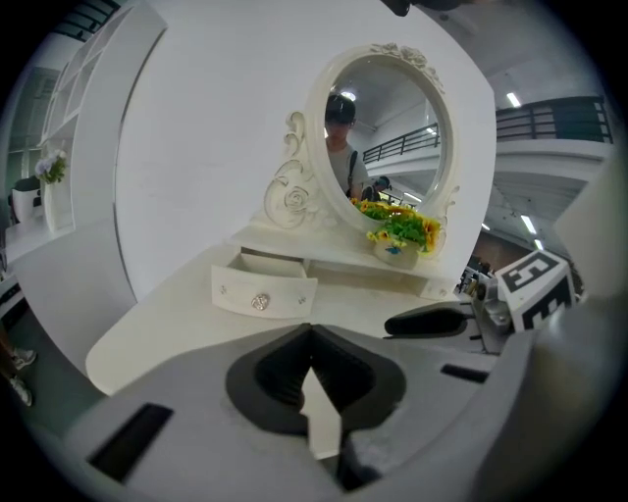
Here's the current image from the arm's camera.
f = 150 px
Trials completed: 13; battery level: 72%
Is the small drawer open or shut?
The small drawer is open.
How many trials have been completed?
13 trials
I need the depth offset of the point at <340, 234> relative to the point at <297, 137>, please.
11.4 centimeters
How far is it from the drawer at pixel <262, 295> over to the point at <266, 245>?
11.2 centimeters
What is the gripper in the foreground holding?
Nothing
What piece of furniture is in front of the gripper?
A white dressing table
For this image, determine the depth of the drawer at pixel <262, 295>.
20.9 centimeters
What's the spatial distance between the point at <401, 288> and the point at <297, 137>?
54.6 centimeters
